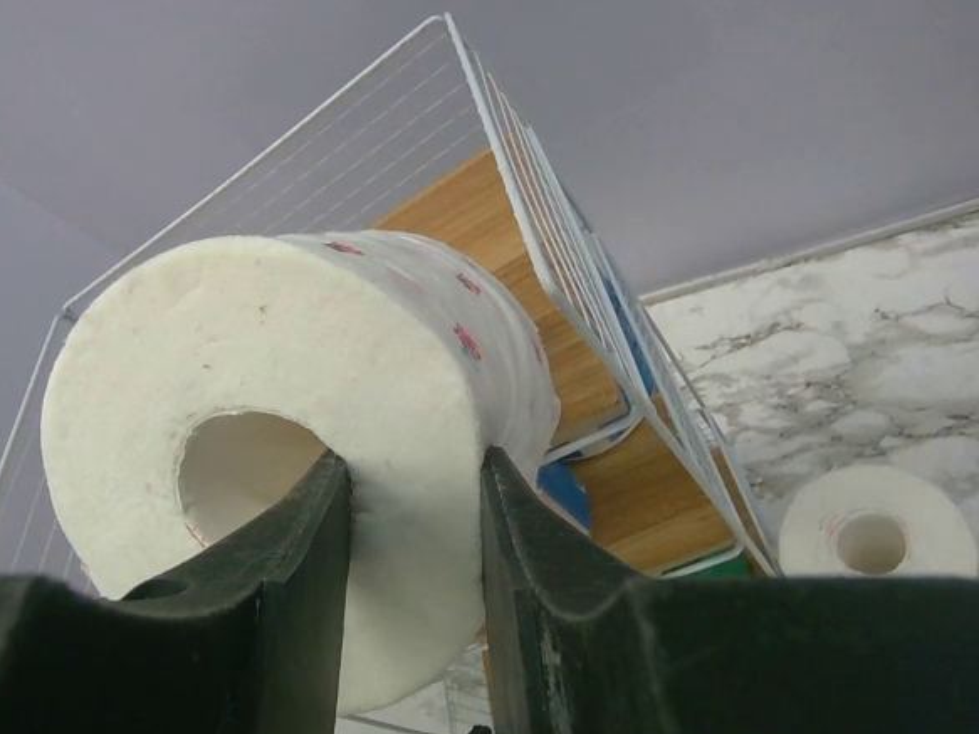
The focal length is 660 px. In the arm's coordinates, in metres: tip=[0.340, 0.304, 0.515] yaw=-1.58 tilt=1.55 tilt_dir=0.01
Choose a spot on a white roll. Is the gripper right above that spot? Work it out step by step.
White roll: at (237, 356)
Where the gripper would land: (419, 465)
Offset right in the picture: about -0.014 m
Offset up in the picture: about 0.010 m
Picture right, in the arm's axes = (cos(yaw), sin(yaw)) = (cos(-1.58), sin(-1.58)) = (-0.009, -1.000)
Picture up, in the arm's axes = (-sin(yaw), cos(yaw)) = (1.000, -0.009)
Move = offset right * picture right + offset up * picture up = -0.014 * (-0.009, -1.000) + 0.010 * (1.000, -0.009) = (0.010, 0.014) m
Goal = tip + move = (0.340, 0.304) + (0.010, 0.014) = (0.350, 0.318) m
Distance to move = sqrt(0.010^2 + 0.014^2) = 0.017 m
Lined up (within 0.02 m)? 0.017 < 0.02, so yes
